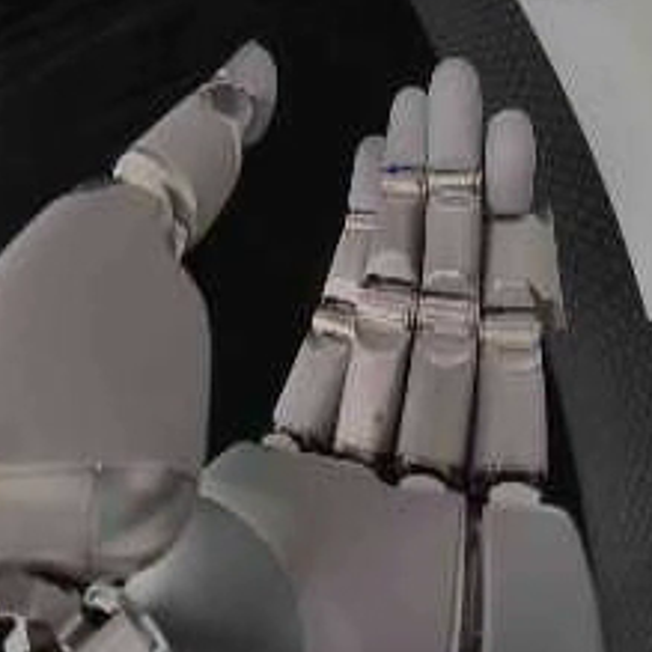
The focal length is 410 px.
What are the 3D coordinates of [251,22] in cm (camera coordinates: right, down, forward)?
(-18.8, -65.9, 95.3)

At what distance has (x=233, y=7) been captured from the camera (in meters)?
0.974

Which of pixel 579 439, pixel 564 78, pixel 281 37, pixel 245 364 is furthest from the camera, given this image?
pixel 281 37

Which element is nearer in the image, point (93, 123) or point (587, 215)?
point (587, 215)

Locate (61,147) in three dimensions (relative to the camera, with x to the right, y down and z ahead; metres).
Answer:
(-0.756, -0.389, 0.939)

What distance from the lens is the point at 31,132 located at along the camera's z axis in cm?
97.0

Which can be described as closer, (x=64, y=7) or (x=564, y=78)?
(x=564, y=78)

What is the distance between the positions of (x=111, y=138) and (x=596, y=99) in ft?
3.526

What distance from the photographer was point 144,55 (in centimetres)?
97.3

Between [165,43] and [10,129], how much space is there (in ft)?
1.986

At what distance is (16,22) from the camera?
3.712 feet

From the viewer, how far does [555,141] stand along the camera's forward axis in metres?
0.233

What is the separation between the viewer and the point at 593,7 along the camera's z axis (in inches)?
6.05

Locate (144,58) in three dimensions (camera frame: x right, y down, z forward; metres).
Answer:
(-0.518, -0.613, 0.972)

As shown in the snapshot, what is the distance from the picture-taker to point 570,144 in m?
0.218

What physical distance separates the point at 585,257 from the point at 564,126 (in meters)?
0.067

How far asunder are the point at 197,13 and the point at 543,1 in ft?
3.622

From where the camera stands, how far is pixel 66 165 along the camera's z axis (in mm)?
922

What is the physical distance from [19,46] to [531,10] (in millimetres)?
1720

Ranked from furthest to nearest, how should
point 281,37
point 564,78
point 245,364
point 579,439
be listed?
1. point 281,37
2. point 245,364
3. point 579,439
4. point 564,78

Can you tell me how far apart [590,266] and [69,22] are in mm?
1597

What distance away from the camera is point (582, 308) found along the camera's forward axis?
252mm

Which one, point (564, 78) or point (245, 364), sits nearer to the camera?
point (564, 78)
